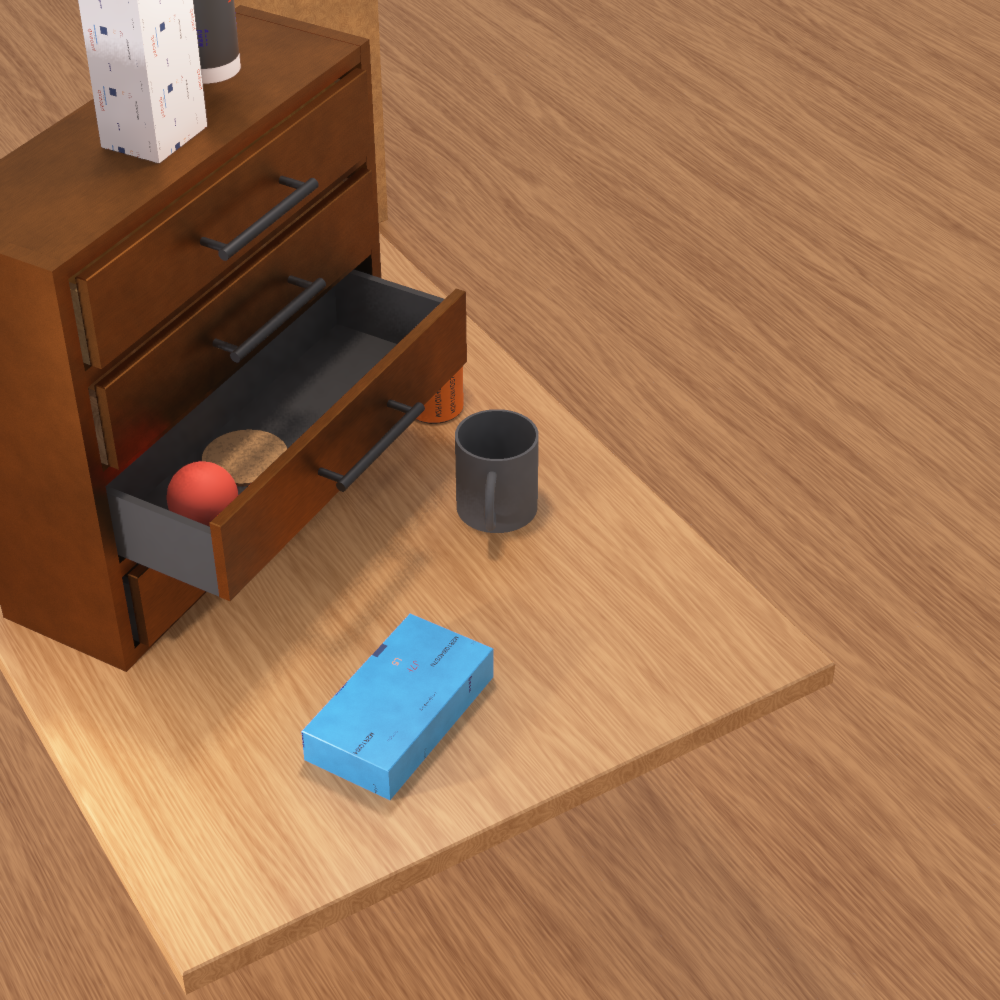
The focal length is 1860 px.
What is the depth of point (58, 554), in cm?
174.0
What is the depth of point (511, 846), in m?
2.481
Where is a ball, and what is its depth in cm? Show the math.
Pixel: (201, 491)
Opposite edges: (179, 514), (221, 468)
Apparent size = sqrt((221 - 179)^2 + (514 - 468)^2) = 62 px
True size: about 5.7 cm
Depth = focal length * true size / apparent size = 1860 * 5.7 / 62 = 171.0 cm
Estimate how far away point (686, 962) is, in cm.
233.9
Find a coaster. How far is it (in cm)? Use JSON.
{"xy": [244, 453], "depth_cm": 184.3}
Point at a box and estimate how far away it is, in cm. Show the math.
Pixel: (398, 706)
Opposite edges: (358, 670), (440, 739)
Apparent size = sqrt((440 - 358)^2 + (739 - 670)^2) = 107 px
True size: about 10.3 cm
Depth = focal length * true size / apparent size = 1860 * 10.3 / 107 = 179.0 cm
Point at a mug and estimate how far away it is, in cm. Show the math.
Pixel: (496, 482)
Opposite edges: (497, 409), (497, 532)
Apparent size = 532 - 409 = 123 px
True size: about 13.0 cm
Depth = focal length * true size / apparent size = 1860 * 13.0 / 123 = 196.6 cm
